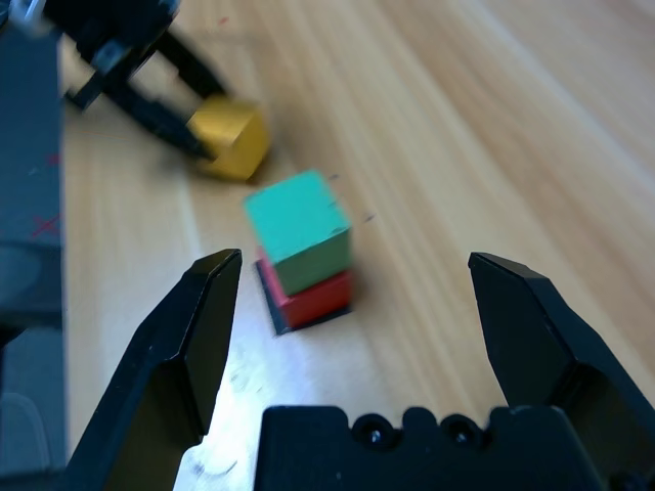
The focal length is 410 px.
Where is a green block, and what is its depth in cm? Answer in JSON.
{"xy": [301, 224], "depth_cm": 19.1}
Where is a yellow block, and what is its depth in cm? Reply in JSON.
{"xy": [228, 125], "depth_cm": 27.7}
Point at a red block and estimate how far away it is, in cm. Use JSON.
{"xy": [329, 296], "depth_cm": 22.9}
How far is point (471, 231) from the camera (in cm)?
27.1
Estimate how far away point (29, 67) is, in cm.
167.6
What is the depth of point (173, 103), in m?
0.350
